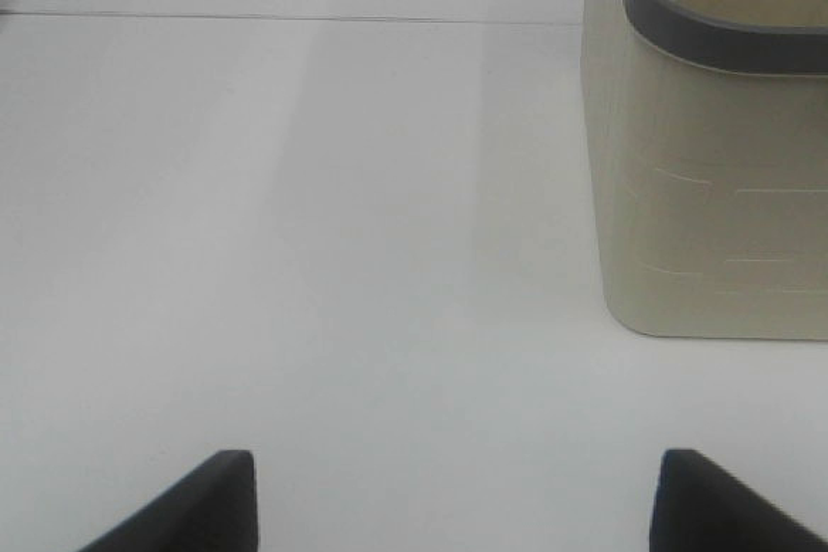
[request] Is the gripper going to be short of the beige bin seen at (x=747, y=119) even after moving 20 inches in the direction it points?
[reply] No
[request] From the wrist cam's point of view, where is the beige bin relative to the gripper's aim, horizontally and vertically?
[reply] 5.1 inches to the right and 1.6 inches up
